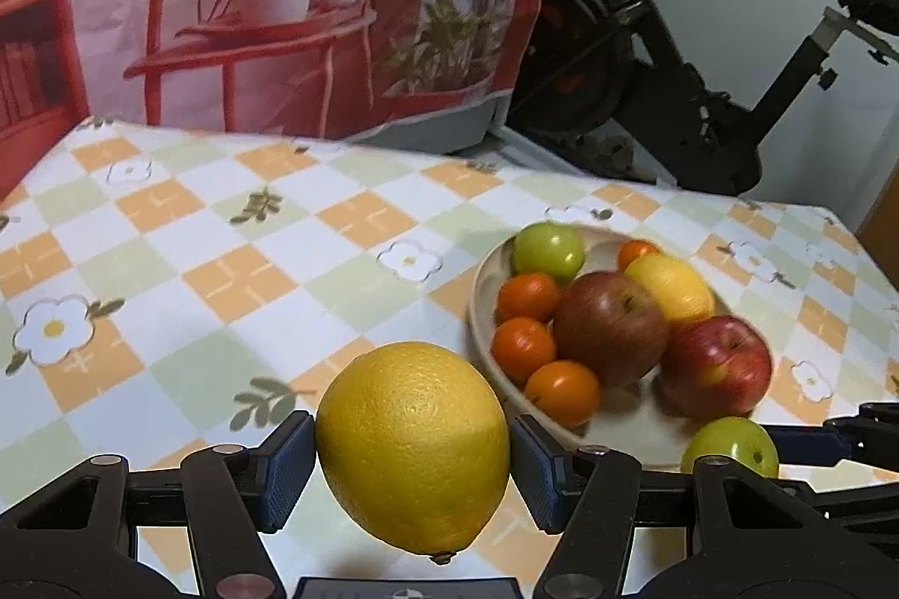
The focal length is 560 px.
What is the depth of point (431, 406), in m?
0.135
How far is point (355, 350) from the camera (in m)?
0.319
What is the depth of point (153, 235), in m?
0.366
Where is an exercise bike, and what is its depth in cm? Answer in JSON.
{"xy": [583, 75], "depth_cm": 129.8}
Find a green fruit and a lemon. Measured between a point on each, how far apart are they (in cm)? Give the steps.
Green fruit: pixel (741, 439), depth ≈ 20.6 cm
Lemon: pixel (413, 453), depth ≈ 13.0 cm
Difference across the image ≈ 14.6 cm
Depth difference = 20.6 - 13.0 = 7.6 cm
Distance = √(difference across the image² + depth difference²) = √(14.6² + 7.6²) = 16.5 cm
